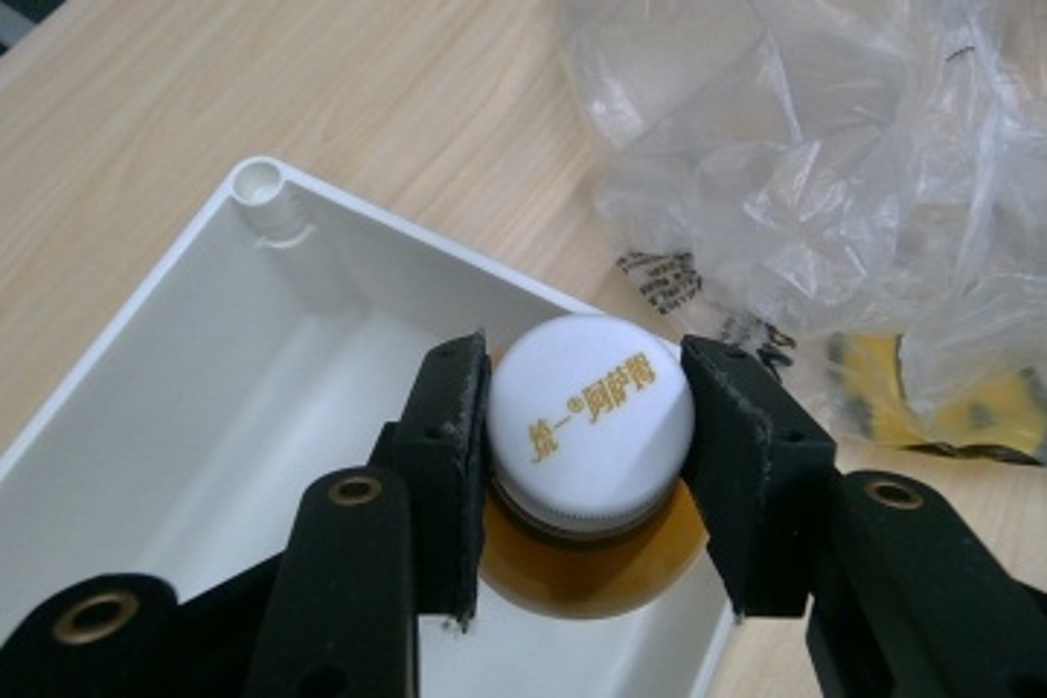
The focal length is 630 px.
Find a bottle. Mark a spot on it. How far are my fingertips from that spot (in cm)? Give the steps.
Where the fingertips would meet: pixel (583, 390), depth ≈ 11.4 cm
Bottle: pixel (594, 530), depth ≈ 9.3 cm
Ahead = object depth − fingertip depth = 9.3 − 11.4 = -2.1 cm
Right of the fingertips ≈ 0.0 cm
Down from the fingertips ≈ 1.9 cm
Total distance = √(ahead² + right² + down²) = √((-2.1)² + 0.0² + 1.9²) = 2.8 cm
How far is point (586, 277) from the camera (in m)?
0.281
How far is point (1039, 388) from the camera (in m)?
0.255
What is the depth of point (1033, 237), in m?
0.207
